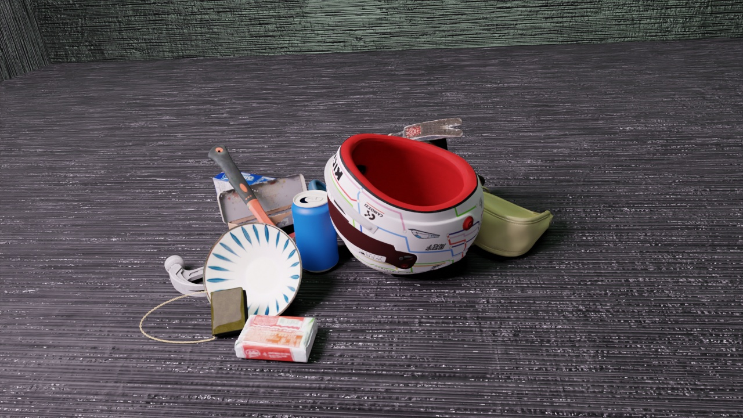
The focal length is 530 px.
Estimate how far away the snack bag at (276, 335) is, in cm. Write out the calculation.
Opposite edges: (238, 336), (314, 341)
Physical size ~ 12.0 cm
Size in the image = sqrt((314 - 238)**2 + (341 - 336)**2) = 76 px
Depth = focal length * physical size / size in the image = 530 * 12.0 / 76 = 83.7 cm
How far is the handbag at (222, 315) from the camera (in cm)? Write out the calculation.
Opposite edges: (138, 325), (247, 310)
Physical size ~ 18.3 cm
Size in the image = sqrt((247 - 138)**2 + (325 - 310)**2) = 110 px
Depth = focal length * physical size / size in the image = 530 * 18.3 / 110 = 88.2 cm
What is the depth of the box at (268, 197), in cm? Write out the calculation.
Opposite edges: (219, 209), (306, 187)
Physical size ~ 19.8 cm
Size in the image = sqrt((306 - 219)**2 + (209 - 187)**2) = 90 px
Depth = focal length * physical size / size in the image = 530 * 19.8 / 90 = 116.6 cm
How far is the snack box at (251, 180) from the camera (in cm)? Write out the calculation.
Opposite edges: (216, 194), (274, 178)
Physical size ~ 14.9 cm
Size in the image = sqrt((274 - 216)**2 + (194 - 178)**2) = 60 px
Depth = focal length * physical size / size in the image = 530 * 14.9 / 60 = 131.6 cm
